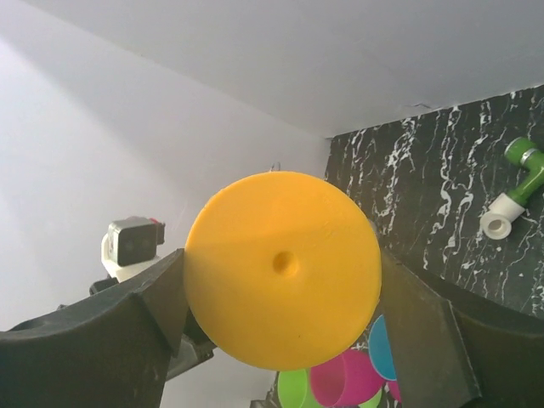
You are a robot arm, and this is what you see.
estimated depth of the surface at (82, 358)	69 mm
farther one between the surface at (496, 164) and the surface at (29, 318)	The surface at (29, 318)
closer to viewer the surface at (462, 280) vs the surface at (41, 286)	The surface at (462, 280)
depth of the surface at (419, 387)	98 mm
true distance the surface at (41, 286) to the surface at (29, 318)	66 mm
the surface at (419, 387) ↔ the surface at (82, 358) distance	83 mm
